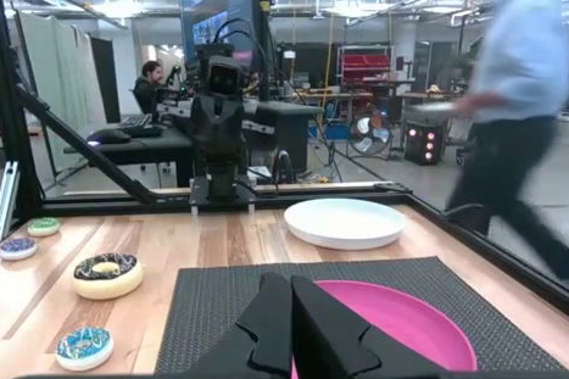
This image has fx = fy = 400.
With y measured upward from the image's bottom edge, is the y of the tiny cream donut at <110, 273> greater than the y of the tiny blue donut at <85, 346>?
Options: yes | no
yes
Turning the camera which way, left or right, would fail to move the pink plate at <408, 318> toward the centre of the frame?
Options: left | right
left
